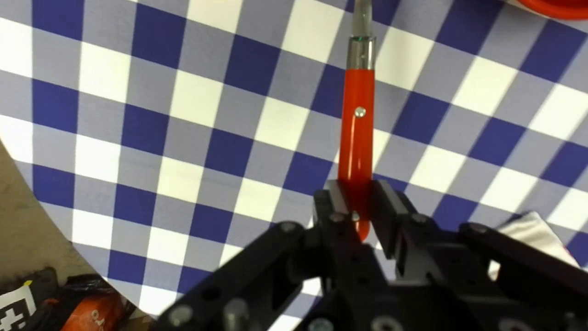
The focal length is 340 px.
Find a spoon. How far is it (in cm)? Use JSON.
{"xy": [358, 123], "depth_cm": 15.9}
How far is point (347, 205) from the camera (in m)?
0.142
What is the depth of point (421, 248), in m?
0.107
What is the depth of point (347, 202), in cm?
14.7
